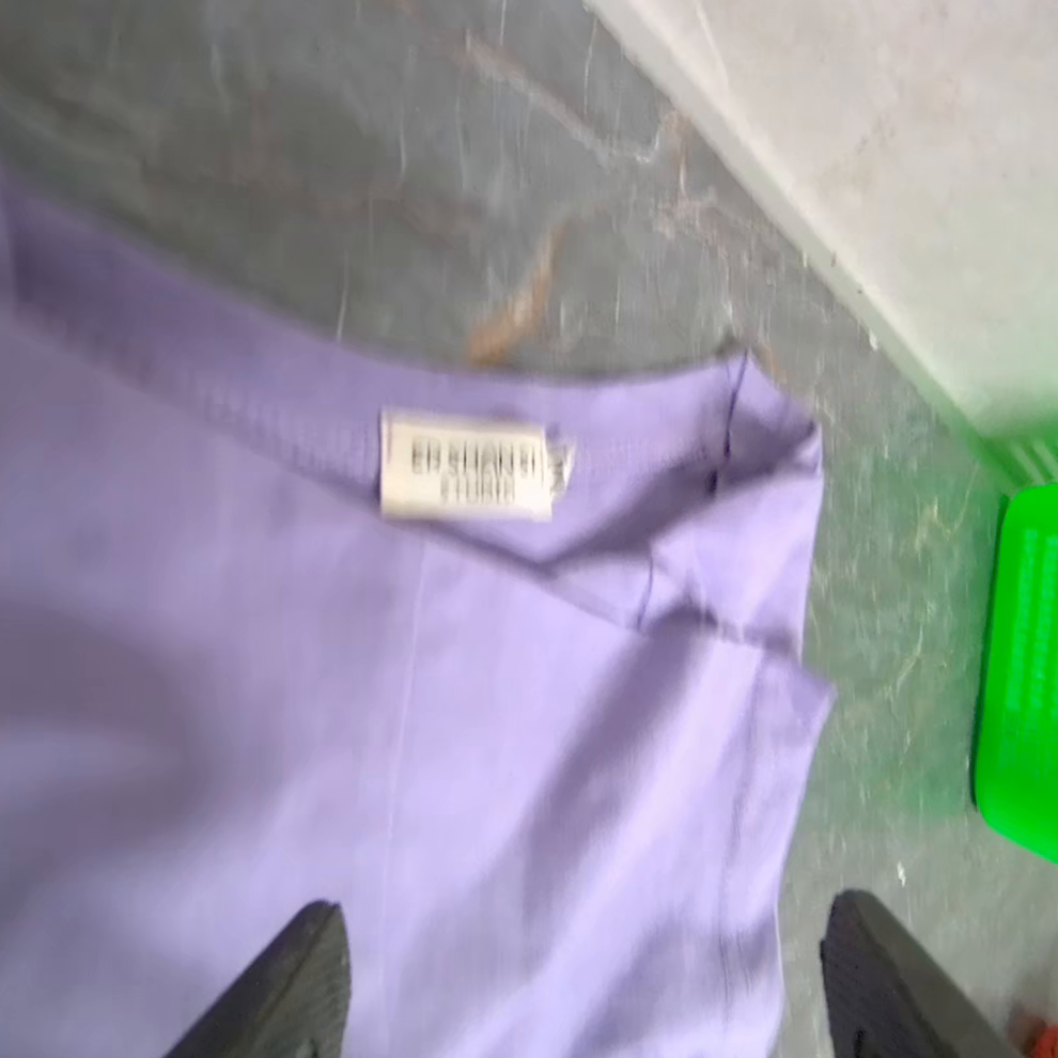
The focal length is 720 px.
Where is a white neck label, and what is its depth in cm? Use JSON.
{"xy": [464, 466], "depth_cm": 14.3}
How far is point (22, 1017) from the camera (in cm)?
9.4
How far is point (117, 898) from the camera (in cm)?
10.2
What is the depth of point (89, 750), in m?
0.099
